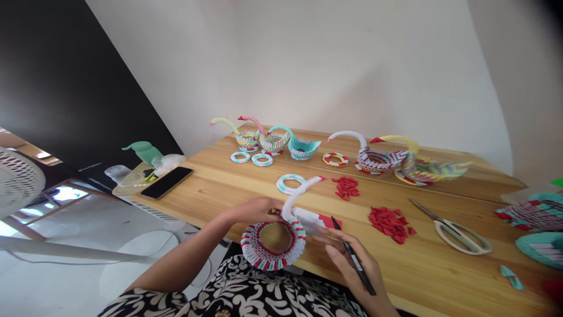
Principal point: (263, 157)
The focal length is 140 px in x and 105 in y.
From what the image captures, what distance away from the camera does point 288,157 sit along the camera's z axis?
0.626 meters

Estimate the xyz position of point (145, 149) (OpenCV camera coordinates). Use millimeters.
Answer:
(-493, -44, 577)

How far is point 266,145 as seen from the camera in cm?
58.7

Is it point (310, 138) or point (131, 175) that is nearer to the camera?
point (131, 175)

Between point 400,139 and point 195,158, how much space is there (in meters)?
0.752

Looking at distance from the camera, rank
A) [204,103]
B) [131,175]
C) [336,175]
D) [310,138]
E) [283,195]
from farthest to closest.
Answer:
[310,138] → [204,103] → [131,175] → [336,175] → [283,195]

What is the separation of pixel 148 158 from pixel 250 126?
1.953ft

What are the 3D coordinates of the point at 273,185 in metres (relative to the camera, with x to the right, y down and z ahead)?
(0.036, 0.126, 0.468)

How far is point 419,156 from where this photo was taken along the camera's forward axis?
49.5cm

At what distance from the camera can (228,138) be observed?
77.3cm

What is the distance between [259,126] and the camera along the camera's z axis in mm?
576

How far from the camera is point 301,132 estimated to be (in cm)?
88.6

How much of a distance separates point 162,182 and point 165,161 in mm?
140

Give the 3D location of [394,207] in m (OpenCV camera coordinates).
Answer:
(0.384, 0.192, 0.404)

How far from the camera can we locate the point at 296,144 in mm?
613

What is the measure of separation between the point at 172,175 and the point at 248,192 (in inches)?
11.80

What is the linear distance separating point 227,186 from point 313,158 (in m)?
0.391

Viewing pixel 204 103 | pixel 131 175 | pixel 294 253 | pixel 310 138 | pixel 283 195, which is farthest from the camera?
pixel 310 138

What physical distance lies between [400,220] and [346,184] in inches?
6.43

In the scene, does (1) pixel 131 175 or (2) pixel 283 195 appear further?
(1) pixel 131 175

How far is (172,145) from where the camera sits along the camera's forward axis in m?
1.136

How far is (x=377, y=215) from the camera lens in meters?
0.372

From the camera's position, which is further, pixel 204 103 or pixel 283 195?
pixel 204 103
